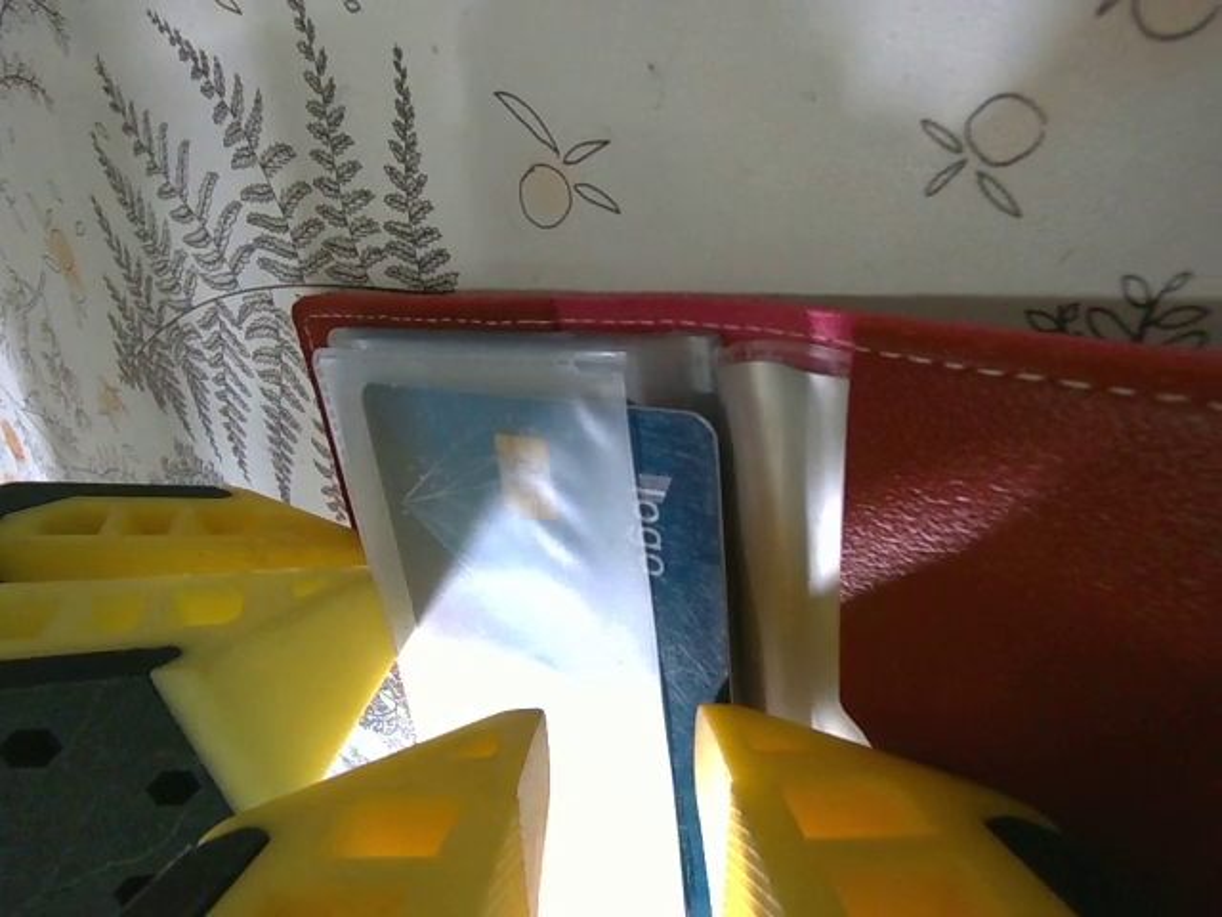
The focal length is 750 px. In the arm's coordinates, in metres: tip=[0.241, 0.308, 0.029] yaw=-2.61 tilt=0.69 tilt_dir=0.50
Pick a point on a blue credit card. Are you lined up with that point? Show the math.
Blue credit card: at (678, 574)
Going straight down, the gripper lands at: (655, 714)
Offset right in the picture ≈ 0.003 m
Offset up in the picture ≈ 0.023 m
Picture right, in the arm's axes = (cos(yaw), sin(yaw)) = (cos(-2.61), sin(-2.61)) = (-0.862, -0.507)
Picture up, in the arm's axes = (-sin(yaw), cos(yaw)) = (0.507, -0.862)
Move = offset right * picture right + offset up * picture up = 0.003 * (-0.862, -0.507) + 0.023 * (0.507, -0.862) = (0.009, -0.021) m
Target = tip + move = (0.241, 0.308) + (0.009, -0.021) = (0.250, 0.287) m
Length of the move = sqrt(0.009^2 + (-0.021)^2) = 0.023 m
Lined up (within 0.02 m)? 0.023 >= 0.02, so no
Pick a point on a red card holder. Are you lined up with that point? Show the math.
Red card holder: at (1033, 574)
Going straight down, the gripper lands at: (655, 714)
Offset right in the picture ≈ 0.038 m
Offset up in the picture ≈ 0.035 m
Picture right, in the arm's axes = (cos(yaw), sin(yaw)) = (cos(-2.61), sin(-2.61)) = (-0.862, -0.507)
Picture up, in the arm's axes = (-sin(yaw), cos(yaw)) = (0.507, -0.862)
Move = offset right * picture right + offset up * picture up = 0.038 * (-0.862, -0.507) + 0.035 * (0.507, -0.862) = (-0.015, -0.049) m
Target = tip + move = (0.241, 0.308) + (-0.015, -0.049) = (0.226, 0.259) m
Length of the move = sqrt((-0.015)^2 + (-0.049)^2) = 0.051 m
Lined up (within 0.02 m)? 0.051 >= 0.02, so no
